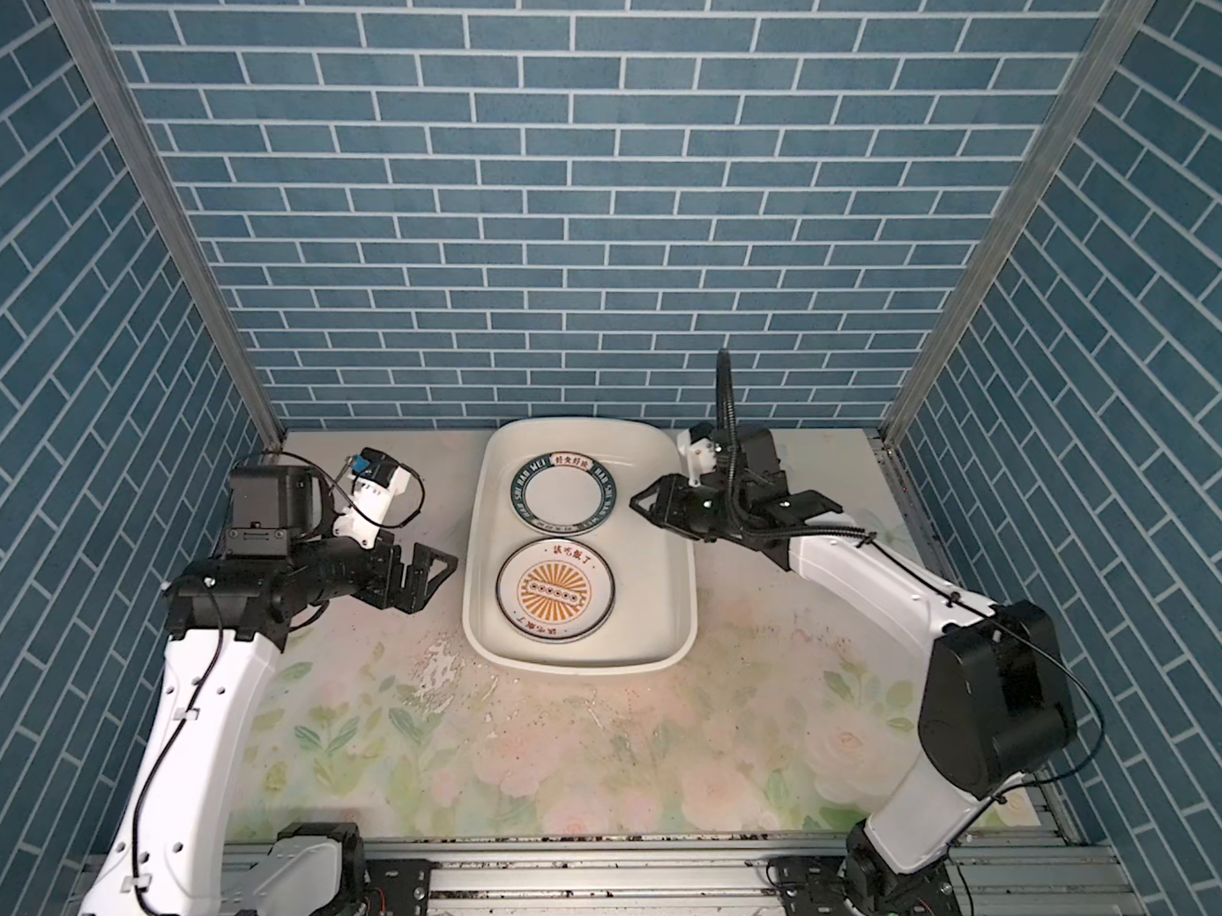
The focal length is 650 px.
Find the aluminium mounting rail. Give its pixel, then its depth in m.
(524, 899), 0.764 m
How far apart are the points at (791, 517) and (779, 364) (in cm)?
59.4
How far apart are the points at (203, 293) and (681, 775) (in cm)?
99.7
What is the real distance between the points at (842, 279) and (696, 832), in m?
0.841
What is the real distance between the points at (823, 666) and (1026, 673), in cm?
45.0
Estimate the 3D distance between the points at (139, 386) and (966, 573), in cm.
127.8
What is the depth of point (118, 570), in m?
0.831
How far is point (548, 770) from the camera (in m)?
0.847
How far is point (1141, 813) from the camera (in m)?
0.742
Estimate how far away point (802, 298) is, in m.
1.049
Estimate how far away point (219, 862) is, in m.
0.421
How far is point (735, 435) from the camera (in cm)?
71.4
